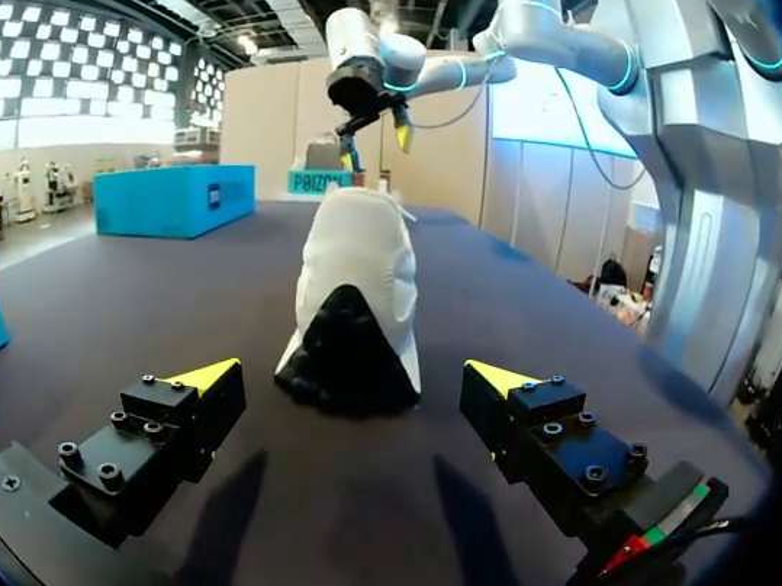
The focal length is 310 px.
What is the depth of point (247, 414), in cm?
15.2
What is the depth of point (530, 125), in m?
1.625
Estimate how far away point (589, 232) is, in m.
2.095
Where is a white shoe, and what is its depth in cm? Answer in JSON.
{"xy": [348, 361], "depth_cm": 15.1}
